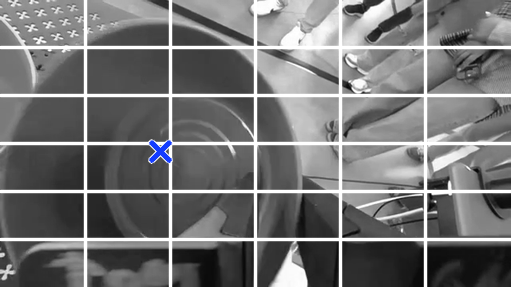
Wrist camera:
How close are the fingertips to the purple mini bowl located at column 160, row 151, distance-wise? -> The purple mini bowl located at column 160, row 151 is 6.8 cm away.
